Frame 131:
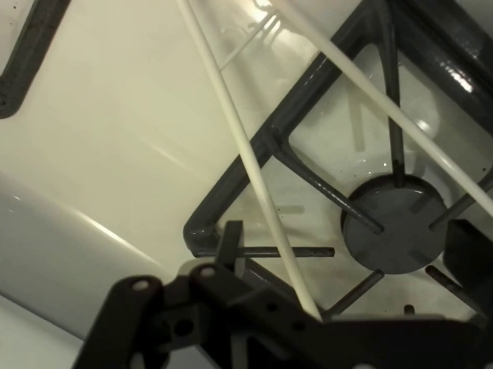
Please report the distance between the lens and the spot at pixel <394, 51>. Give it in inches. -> 8.3in
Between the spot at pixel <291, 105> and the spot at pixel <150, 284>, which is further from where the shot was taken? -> The spot at pixel <291, 105>
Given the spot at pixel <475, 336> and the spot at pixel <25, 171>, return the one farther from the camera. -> The spot at pixel <25, 171>
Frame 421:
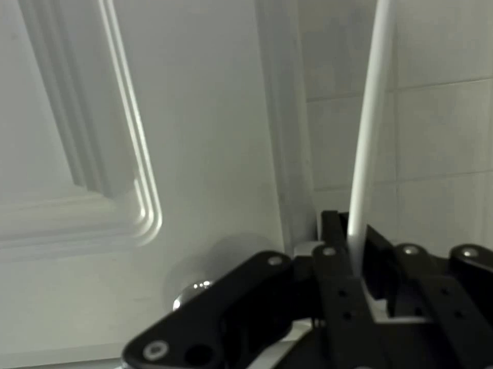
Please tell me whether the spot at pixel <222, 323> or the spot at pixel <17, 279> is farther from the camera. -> The spot at pixel <17, 279>
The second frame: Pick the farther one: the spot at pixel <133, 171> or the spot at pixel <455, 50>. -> The spot at pixel <455, 50>
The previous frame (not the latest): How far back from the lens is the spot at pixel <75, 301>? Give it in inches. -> 12.3in
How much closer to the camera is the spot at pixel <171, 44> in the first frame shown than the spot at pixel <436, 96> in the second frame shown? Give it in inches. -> 6.3in
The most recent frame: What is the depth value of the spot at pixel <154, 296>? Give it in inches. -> 6.5in
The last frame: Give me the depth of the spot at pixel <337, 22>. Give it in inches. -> 15.6in
